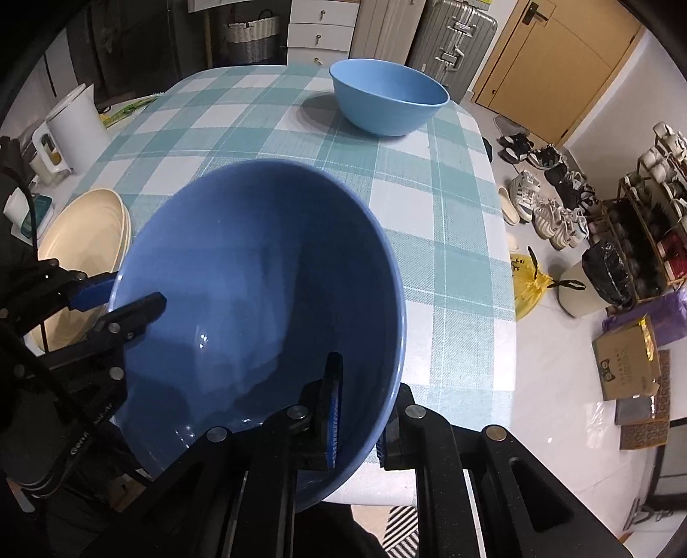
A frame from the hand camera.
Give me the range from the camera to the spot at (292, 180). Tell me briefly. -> About 12.6cm.
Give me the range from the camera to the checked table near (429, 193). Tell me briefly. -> About 30.0cm.
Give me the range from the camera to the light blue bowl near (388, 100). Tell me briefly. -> About 23.4cm.
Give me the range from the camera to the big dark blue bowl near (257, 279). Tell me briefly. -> About 16.8cm.
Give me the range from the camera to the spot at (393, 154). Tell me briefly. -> About 31.8cm.
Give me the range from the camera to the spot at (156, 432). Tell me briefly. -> About 11.2cm.
